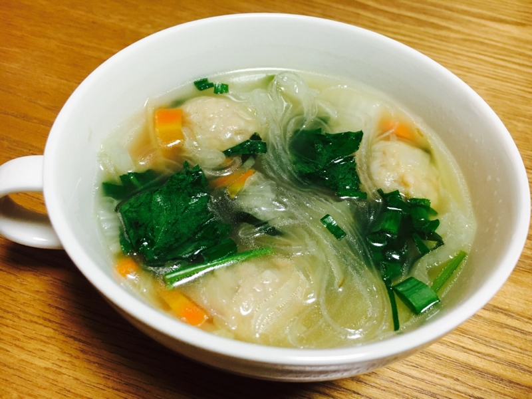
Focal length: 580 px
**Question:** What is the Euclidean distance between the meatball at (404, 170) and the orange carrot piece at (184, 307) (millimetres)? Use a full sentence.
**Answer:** The distance from the meatball at (404, 170) to the orange carrot piece at (184, 307) is 72 mm.

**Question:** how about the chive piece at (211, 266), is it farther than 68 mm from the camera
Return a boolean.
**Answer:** true

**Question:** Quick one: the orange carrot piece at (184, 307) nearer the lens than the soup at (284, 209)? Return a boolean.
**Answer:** true

